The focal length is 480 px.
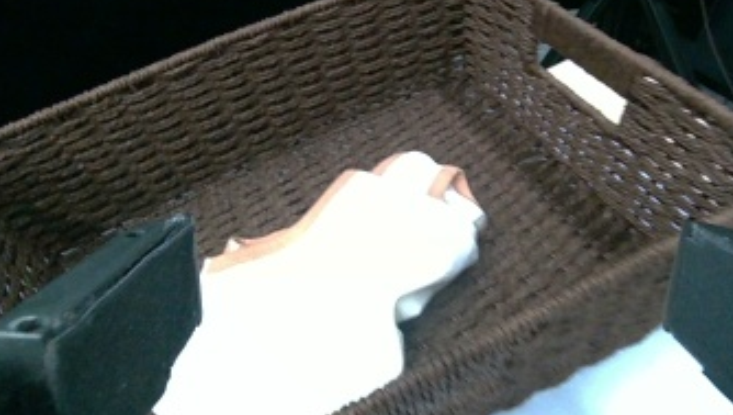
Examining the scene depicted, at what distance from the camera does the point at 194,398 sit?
0.286 metres

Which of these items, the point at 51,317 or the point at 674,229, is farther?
the point at 674,229

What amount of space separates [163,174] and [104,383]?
1.089 feet

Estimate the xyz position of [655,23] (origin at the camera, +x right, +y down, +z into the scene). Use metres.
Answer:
(0.720, -0.461, 1.147)

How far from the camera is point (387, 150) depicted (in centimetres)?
39.0

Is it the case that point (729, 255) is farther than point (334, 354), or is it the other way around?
point (334, 354)

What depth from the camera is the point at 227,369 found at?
291 mm

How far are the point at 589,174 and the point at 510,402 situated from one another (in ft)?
0.529

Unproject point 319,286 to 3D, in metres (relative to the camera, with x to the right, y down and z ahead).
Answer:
(-0.030, 0.050, 0.304)

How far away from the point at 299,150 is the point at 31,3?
66.7 centimetres

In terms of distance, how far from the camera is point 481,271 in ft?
1.014

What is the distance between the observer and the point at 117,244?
7.5 cm

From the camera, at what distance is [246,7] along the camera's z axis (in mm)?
919

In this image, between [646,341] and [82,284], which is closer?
[82,284]

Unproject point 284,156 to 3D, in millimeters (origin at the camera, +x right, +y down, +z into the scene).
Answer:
(-69, -43, 403)

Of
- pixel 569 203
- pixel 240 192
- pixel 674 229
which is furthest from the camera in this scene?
pixel 240 192

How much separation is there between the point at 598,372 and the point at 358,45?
273 millimetres

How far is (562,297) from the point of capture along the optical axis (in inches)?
6.68

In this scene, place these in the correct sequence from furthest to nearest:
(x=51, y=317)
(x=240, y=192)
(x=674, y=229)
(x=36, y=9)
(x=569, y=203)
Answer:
1. (x=36, y=9)
2. (x=240, y=192)
3. (x=569, y=203)
4. (x=674, y=229)
5. (x=51, y=317)

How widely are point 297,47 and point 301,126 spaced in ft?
0.234

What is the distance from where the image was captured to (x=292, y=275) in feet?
1.032

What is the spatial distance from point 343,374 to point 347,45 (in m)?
0.232

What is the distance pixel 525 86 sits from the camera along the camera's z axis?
1.115 ft
